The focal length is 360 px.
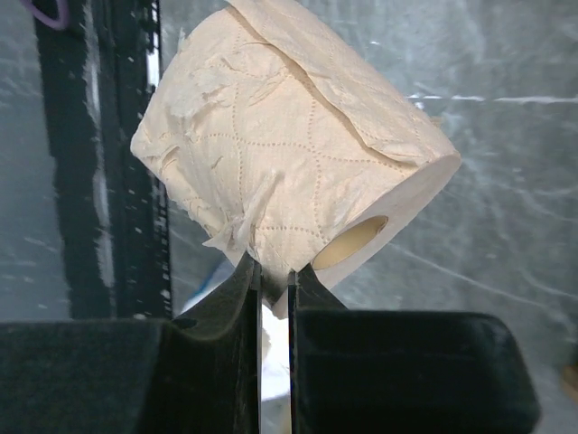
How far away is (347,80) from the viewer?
0.430 ft

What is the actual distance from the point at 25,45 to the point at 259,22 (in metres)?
0.334

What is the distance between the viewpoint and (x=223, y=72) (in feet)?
0.445

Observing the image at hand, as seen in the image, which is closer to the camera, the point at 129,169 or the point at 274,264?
the point at 274,264

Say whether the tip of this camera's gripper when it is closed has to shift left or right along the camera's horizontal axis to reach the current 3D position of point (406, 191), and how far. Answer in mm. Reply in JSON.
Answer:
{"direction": "right", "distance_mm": 45}

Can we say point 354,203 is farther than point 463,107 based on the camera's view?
No

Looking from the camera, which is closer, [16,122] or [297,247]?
[297,247]

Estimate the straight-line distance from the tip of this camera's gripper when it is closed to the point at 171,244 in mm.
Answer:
267

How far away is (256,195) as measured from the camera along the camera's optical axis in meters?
0.123

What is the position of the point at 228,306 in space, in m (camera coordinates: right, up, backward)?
(-0.016, -0.022, -0.086)

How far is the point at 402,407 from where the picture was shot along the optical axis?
1.19 inches

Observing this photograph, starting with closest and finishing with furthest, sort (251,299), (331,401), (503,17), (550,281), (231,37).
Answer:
(331,401) → (251,299) → (231,37) → (503,17) → (550,281)

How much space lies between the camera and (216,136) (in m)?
0.133

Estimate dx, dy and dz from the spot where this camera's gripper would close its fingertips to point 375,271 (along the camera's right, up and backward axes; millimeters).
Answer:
(89, -45, -234)

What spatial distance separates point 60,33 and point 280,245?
35.9 centimetres

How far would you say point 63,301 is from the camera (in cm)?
39.3

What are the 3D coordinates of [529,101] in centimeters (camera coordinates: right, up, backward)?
(23.1, 11.1, -34.7)

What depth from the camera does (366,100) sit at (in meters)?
0.128

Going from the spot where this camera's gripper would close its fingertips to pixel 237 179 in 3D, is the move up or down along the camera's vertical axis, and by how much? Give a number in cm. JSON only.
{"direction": "up", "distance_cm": 3.0}

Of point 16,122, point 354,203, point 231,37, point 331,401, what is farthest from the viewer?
point 16,122

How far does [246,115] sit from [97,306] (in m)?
0.359

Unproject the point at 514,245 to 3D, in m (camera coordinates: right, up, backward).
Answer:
(0.233, -0.033, -0.376)

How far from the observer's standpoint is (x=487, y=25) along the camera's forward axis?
0.334 m

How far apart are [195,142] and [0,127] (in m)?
0.348

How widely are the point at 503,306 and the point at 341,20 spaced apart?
34.5 cm

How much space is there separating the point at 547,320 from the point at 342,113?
407mm

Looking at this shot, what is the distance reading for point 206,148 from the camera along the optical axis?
13.4cm
